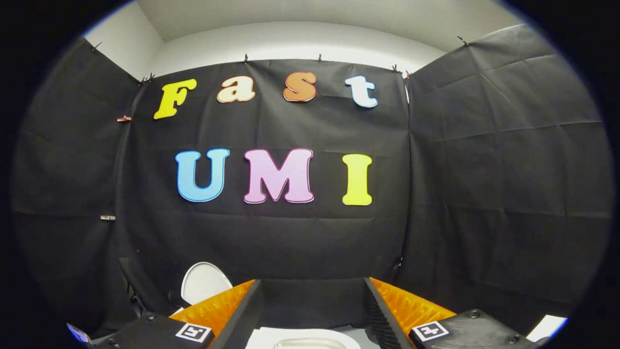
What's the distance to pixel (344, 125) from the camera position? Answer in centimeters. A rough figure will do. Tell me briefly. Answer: Relative to the camera, pixel (344, 125) sits at a depth of 114 centimeters.
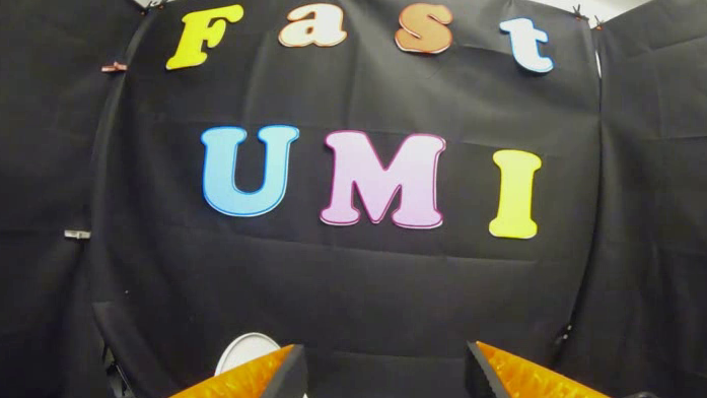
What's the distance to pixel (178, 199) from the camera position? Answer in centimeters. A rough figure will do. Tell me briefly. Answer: Relative to the camera, pixel (178, 199) sits at a depth of 103 centimeters.
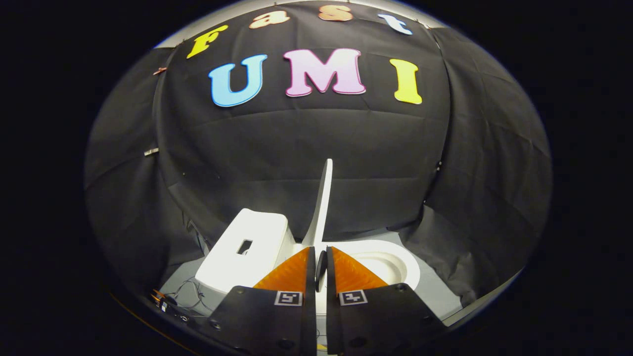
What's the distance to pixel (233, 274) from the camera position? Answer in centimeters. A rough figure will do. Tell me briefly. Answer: Relative to the camera, pixel (233, 274) sits at a depth of 30 centimeters.
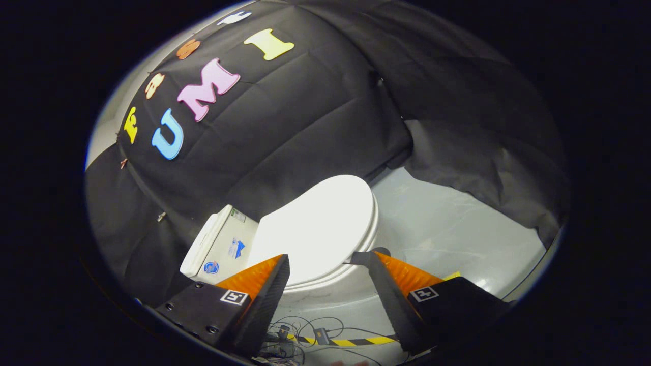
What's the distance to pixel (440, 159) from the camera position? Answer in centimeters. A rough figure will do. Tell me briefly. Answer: Relative to the camera, pixel (440, 159) sits at a depth of 79 centimeters.
